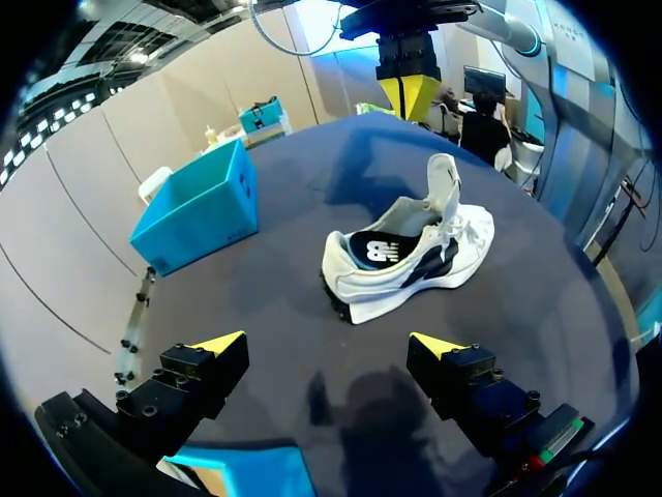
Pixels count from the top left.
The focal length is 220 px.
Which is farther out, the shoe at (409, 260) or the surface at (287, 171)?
surface at (287, 171)
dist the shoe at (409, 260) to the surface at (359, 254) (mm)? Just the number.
55
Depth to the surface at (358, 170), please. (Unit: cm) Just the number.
54
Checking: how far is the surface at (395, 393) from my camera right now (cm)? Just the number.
21
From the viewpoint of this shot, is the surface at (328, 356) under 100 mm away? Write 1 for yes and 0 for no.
0
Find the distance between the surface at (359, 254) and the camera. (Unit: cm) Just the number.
24
